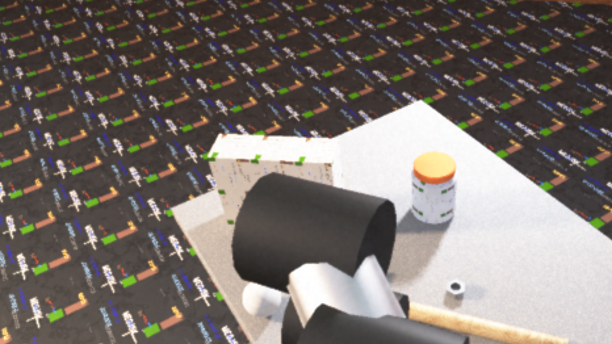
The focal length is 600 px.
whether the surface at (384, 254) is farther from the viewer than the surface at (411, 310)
No

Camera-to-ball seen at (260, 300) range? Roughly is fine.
87 centimeters

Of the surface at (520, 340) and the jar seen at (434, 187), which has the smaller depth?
The surface at (520, 340)

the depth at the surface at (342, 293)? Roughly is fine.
48 centimeters

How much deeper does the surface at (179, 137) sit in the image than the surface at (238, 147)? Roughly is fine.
160 centimeters

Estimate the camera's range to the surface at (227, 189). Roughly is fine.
99 centimeters

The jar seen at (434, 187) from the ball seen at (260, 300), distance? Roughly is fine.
33 centimeters

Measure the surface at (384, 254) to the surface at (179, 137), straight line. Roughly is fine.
210 centimeters

